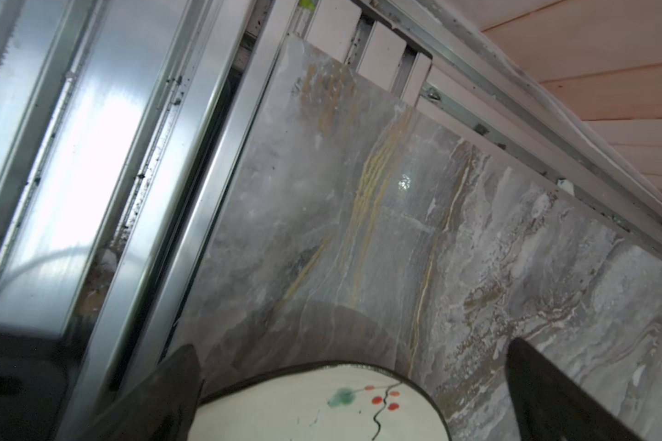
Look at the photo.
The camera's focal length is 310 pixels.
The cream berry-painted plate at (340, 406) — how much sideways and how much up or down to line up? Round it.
Left by 0.01 m / down by 0.07 m

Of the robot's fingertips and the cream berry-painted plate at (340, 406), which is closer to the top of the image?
The robot's fingertips

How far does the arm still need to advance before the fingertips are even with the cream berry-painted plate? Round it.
0.02 m

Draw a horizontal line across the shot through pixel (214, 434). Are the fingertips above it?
Yes

